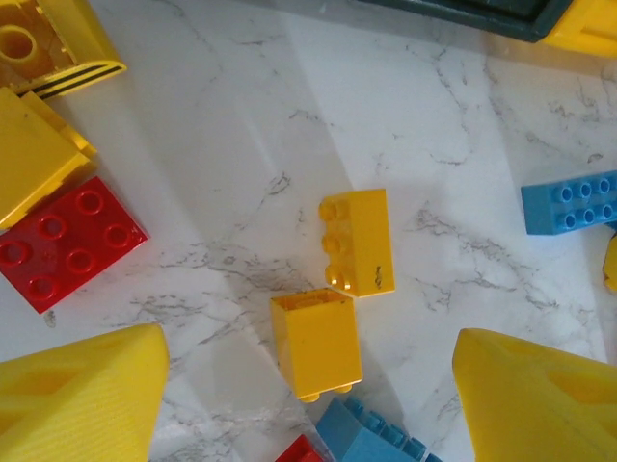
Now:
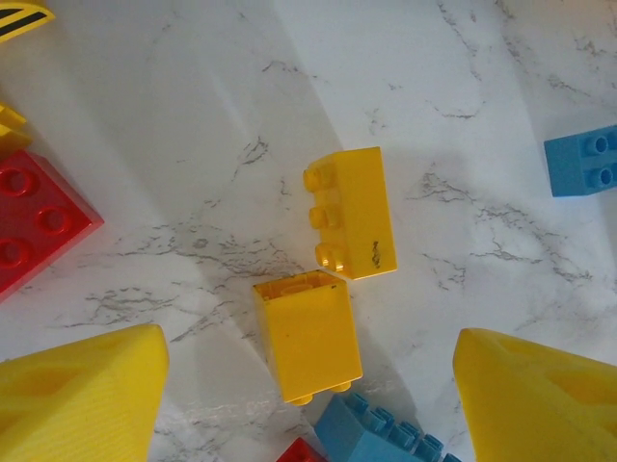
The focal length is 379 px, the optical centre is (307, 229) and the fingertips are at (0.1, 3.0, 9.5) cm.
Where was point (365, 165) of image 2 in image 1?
[372, 203]
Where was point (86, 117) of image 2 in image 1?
[143, 151]
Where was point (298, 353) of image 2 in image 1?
[310, 357]
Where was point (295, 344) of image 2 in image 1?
[308, 349]
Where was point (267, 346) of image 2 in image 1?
[279, 352]
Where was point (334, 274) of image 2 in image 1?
[341, 292]
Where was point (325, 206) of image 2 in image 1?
[337, 234]
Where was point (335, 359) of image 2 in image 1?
[341, 363]
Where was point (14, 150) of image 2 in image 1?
[92, 177]
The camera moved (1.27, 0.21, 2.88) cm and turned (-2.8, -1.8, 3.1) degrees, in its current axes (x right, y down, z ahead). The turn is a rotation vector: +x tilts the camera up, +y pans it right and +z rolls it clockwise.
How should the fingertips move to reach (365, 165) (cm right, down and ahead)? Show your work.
Match in image 1: (372, 203)
Lens distortion: small
Without the rotation = (372, 203) rotated by (2.8, 1.8, -3.1) degrees = (383, 180)
Parallax in x = 383 − 365 = 18 px
Pixels from centre = 383 − 307 = 76 px
Depth = (focal length × move right − pixels from centre × move ahead) / parallax = (379 × 1.27 − 76 × 2.88) / 18 = (481.33 − 218.88) / 18 = 262.45 / 18 = 14.6 cm
Right of the camera = (x − centre x) × depth / focal length = (365 − 307) × 14.6 / 379 = 2.2 cm
Down from the camera = (y − centre y) × depth / focal length = (165 − 229) × 14.6 / 379 = -2.5 cm
From the fingertips = (right, down, depth) − fingertips = (2.2, -2.5, 14.6) − (0.1, 3.0, 9.5) = (2.1, -5.5, 5.1) cm
Would the fingertips close on that exact spot? no
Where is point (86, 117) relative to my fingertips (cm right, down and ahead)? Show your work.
Match in image 1: (143, 151)
Lens distortion: small
Without the rotation = (143, 151) rotated by (2.8, 1.8, -3.1) degrees = (151, 141)
Parallax in x = 151 − 86 = 65 px
Pixels from centre = 151 − 307 = -156 px
Depth = (focal length × move right − pixels from centre × move ahead) / parallax = (379 × 1.27 − (-156) × 2.88) / 65 = (481.33 − (-449.28)) / 65 = 930.61 / 65 = 14.3 cm
Right of the camera = (x − centre x) × depth / focal length = (86 − 307) × 14.3 / 379 = -8.3 cm
Down from the camera = (y − centre y) × depth / focal length = (117 − 229) × 14.3 / 379 = -4.2 cm
From the fingertips = (right, down, depth) − fingertips = (-8.3, -4.2, 14.3) − (0.1, 3.0, 9.5) = (-8.4, -7.2, 4.8) cm
Would the fingertips close on that exact spot? no
